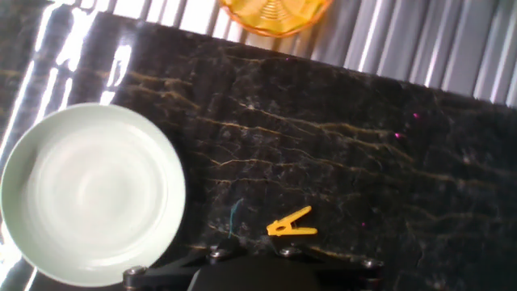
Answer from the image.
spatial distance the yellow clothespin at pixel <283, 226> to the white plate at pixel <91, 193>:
21.6 cm
